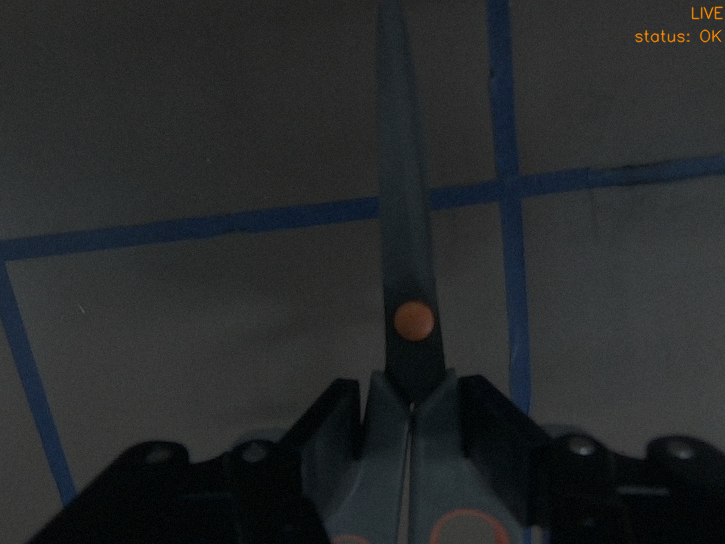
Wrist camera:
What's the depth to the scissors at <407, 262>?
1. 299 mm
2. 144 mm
2. 144 mm
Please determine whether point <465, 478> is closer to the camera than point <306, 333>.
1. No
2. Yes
2. Yes
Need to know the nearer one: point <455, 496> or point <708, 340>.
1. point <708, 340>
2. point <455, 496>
2. point <455, 496>
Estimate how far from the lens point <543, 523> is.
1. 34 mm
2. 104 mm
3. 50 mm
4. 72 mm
2. 104 mm
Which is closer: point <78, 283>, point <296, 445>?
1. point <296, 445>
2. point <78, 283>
1. point <296, 445>
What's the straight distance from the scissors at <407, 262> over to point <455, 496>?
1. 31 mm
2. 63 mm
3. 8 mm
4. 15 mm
2. 63 mm
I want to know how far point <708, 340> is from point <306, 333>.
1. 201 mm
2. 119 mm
1. 201 mm
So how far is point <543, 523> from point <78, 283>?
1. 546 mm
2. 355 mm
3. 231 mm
3. 231 mm
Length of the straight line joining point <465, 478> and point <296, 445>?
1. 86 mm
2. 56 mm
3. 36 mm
2. 56 mm
